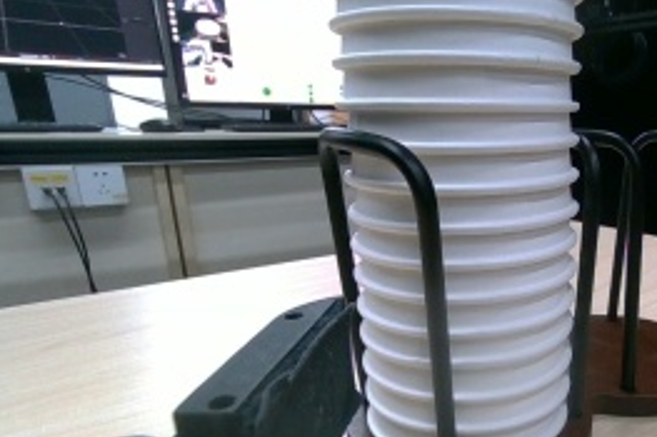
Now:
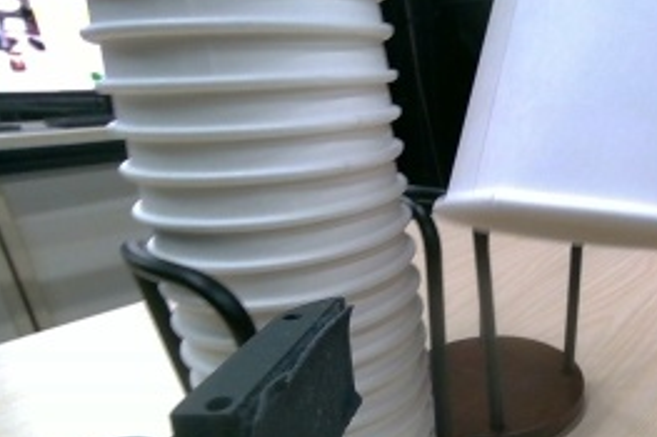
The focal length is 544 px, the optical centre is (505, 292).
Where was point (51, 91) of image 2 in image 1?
[232, 101]
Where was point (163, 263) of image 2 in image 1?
[363, 134]
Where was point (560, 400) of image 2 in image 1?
out of view
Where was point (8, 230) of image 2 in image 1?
[183, 215]
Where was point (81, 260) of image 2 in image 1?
[233, 247]
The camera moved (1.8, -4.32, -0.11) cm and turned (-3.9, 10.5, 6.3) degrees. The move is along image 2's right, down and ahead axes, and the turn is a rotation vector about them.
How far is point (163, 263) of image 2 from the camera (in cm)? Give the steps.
Same point in image 1: (363, 134)
Lens distortion: small
With the camera's turn undone = (363, 134) rotated by (3.9, -10.5, -6.3) degrees = (224, 104)
Shift in y = 104 − 263 = -159 px
Pixels from centre = 104 − 292 = -188 px
Depth = (focal length × move down − pixels from centre × move ahead) ÷ shift = (544 × (-4.32) − (-188) × (-0.11)) ÷ (-159) = (-2350.08 − 20.68) ÷ (-159) = -2370.76 ÷ (-159) = 14.9 cm
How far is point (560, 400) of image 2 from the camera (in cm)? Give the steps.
Same point in image 1: out of view, so can't triangulate
Depth by eye ≈ 29.4 cm
